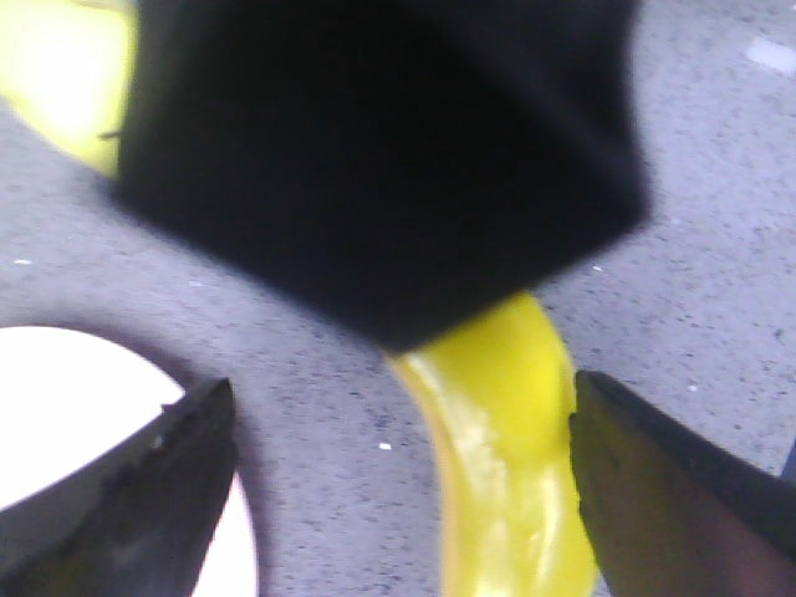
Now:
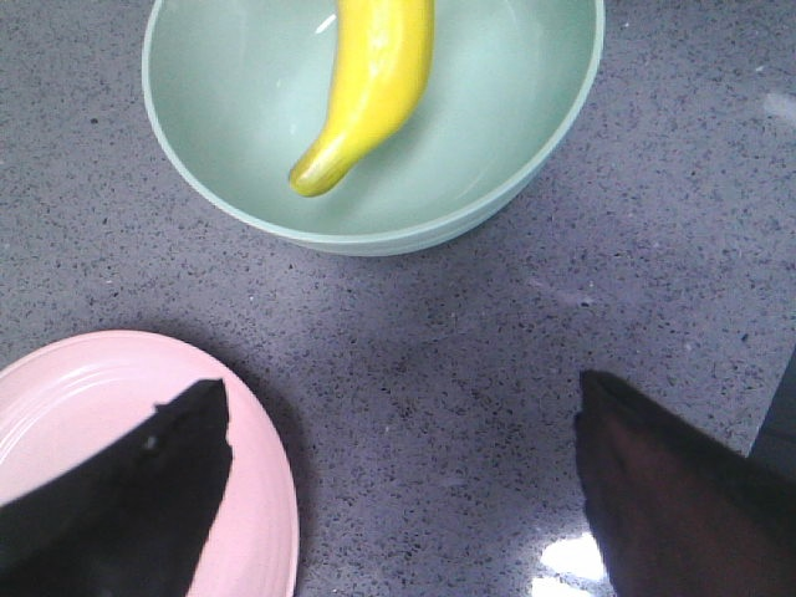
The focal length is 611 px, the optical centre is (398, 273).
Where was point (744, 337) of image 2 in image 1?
[778, 333]
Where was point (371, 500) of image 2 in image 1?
[342, 525]
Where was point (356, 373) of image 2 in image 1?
[321, 374]
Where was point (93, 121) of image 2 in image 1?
hidden
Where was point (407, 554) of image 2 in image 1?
[385, 587]
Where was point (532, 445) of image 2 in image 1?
hidden
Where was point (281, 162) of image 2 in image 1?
hidden
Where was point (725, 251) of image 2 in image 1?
[757, 229]
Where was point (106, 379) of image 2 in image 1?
[20, 383]
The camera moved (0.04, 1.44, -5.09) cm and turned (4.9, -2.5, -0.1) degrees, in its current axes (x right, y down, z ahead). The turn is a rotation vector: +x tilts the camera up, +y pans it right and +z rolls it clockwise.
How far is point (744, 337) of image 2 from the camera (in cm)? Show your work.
Same point in image 1: (778, 333)
Lens distortion: small
Corrected for the turn = (778, 333) rotated by (-4.9, 2.5, 0.1) degrees = (821, 390)
Disparity in x = 821 - 744 = 77 px
Pixels from centre = 821 - 398 = 423 px
Depth = (focal length × move right - pixels from centre × move ahead) / disparity = (611 × 0.04 - 423 × (-5.09)) / 77 = (24.44 - (-2153.07)) / 77 = 2177.51 / 77 = 28.3 cm
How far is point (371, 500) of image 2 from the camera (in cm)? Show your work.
Same point in image 1: (342, 525)
Lens distortion: small
Corrected for the turn = (342, 525) rotated by (-4.9, 2.5, 0.1) degrees = (367, 588)
Disparity in y = 588 - 500 = 88 px
Pixels from centre = 588 - 273 = 315 px
Depth = (focal length × move down - pixels from centre × move ahead) / disparity = (611 × 1.44 - 315 × (-5.09)) / 88 = (879.84 - (-1603.35)) / 88 = 2483.19 / 88 = 28.2 cm
